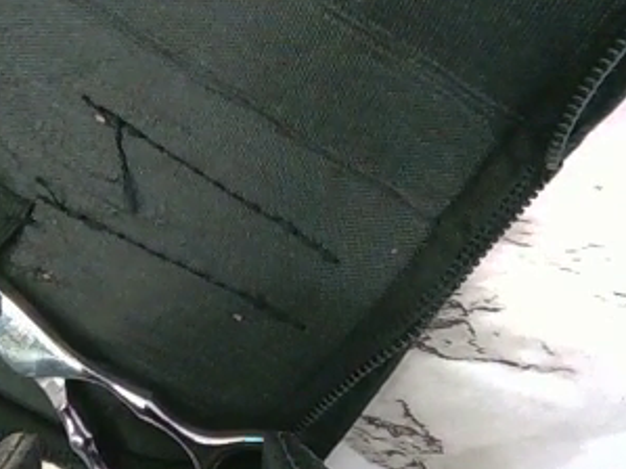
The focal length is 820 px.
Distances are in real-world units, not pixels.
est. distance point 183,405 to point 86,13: 7.5 cm
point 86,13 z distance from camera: 14.6 cm
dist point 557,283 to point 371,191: 3.6 cm
